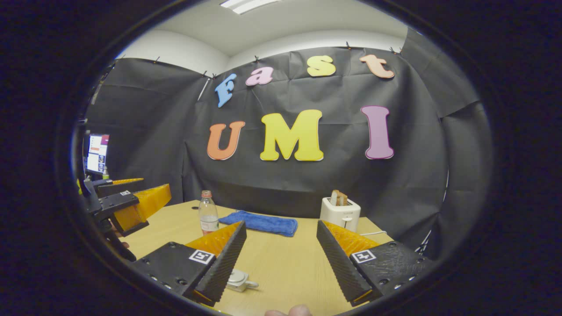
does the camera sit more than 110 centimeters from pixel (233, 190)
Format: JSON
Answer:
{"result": false}
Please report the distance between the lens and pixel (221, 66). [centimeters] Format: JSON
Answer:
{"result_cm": 126.0}
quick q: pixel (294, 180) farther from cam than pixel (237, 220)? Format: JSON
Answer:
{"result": true}
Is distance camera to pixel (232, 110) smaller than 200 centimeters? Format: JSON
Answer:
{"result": true}
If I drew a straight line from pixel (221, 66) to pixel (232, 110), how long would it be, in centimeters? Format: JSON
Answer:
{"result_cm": 110.7}
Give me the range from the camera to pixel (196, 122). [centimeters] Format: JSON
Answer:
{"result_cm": 103.7}
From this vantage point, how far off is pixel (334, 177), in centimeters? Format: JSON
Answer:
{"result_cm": 62.9}
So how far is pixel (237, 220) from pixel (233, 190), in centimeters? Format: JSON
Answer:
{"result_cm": 26.9}
